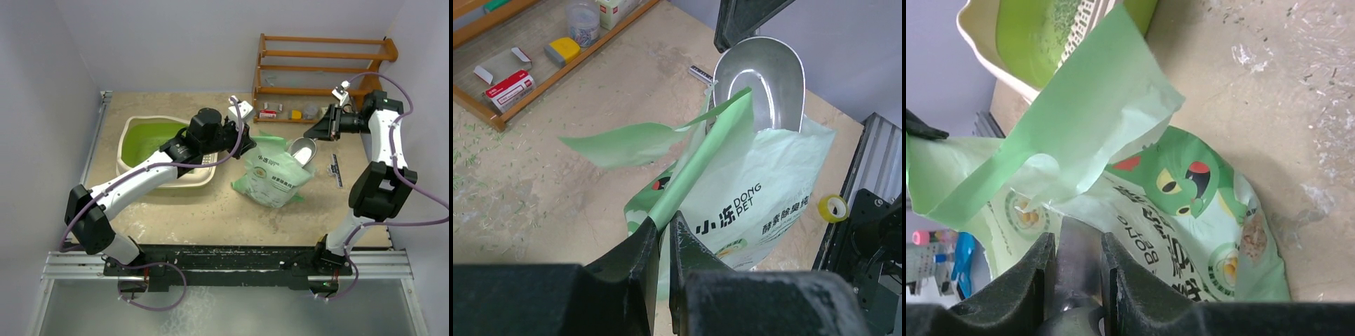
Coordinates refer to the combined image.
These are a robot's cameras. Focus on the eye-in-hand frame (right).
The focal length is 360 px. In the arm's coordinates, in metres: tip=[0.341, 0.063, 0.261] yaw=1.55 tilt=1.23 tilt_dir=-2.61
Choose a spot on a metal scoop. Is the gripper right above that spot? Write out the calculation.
Metal scoop: pixel (1081, 261)
Where the gripper would land: (1337, 224)
Offset right in the picture ~ 0.018 m (as if seen from straight overhead; perspective puts the point's pixel left of the landing spot)
Offset up in the picture ~ -0.007 m
Picture right, in the arm's axes = (cos(yaw), sin(yaw)) = (cos(1.55), sin(1.55)) = (0.021, 1.000)
Picture up, in the arm's axes = (-sin(yaw), cos(yaw)) = (-1.000, 0.021)
Move = offset right * picture right + offset up * picture up = 0.018 * (0.021, 1.000) + (-0.007) * (-1.000, 0.021) = (0.007, 0.018) m
New position = tip + move = (0.341, 0.063) + (0.007, 0.018) = (0.348, 0.081) m
Distance to move = sqrt(0.007**2 + 0.018**2) = 0.019 m
Lined up (within 0.02 m)? 0.019 < 0.02, so yes
